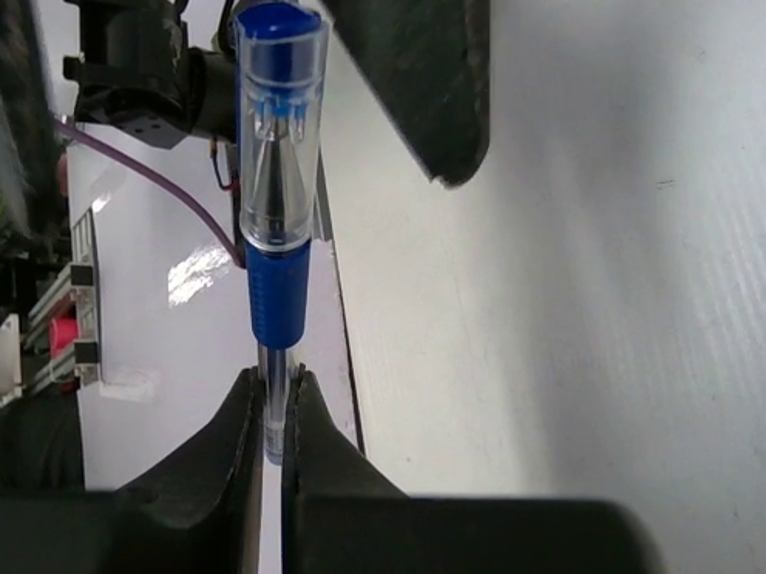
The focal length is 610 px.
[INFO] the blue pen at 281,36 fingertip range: 0.09 m
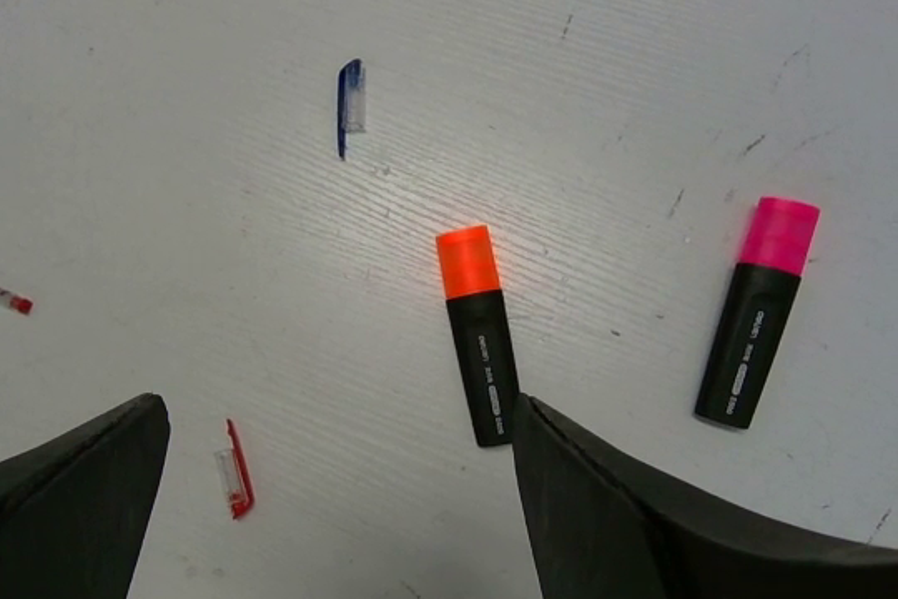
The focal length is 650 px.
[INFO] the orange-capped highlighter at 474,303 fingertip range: 0.17 m
